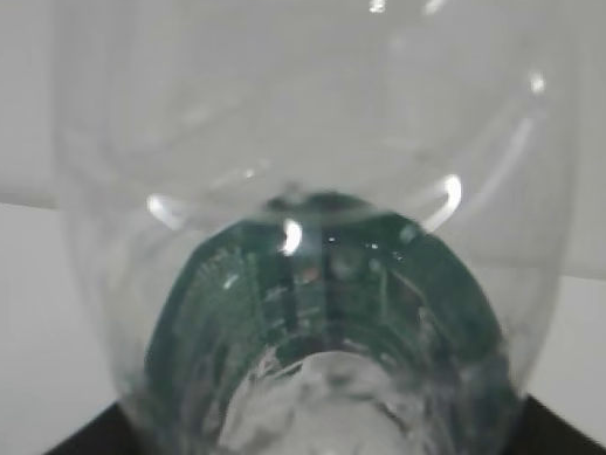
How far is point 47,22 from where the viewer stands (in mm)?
500

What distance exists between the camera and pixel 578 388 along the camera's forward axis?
420 mm

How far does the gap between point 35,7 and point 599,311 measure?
0.555 meters

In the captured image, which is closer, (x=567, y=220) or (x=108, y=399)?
(x=108, y=399)

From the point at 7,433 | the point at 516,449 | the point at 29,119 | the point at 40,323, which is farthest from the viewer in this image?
the point at 29,119

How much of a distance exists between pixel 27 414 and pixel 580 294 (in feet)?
1.535

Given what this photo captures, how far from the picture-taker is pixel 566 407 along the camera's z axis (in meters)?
0.402

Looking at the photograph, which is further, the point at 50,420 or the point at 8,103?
the point at 8,103

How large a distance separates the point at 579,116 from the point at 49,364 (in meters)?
0.449

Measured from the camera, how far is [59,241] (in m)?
0.567

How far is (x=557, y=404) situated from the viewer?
1.325ft

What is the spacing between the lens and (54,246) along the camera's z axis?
558mm

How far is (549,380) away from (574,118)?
20.7 centimetres

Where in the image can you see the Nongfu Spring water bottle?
[309,318]

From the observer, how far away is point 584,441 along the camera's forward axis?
7.5 cm

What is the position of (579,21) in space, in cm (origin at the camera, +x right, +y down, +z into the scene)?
(20.7, -15.4, 42.6)

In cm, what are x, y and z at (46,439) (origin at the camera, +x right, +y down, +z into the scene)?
(-15.6, 12.9, 35.9)

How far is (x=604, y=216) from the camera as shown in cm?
50.9
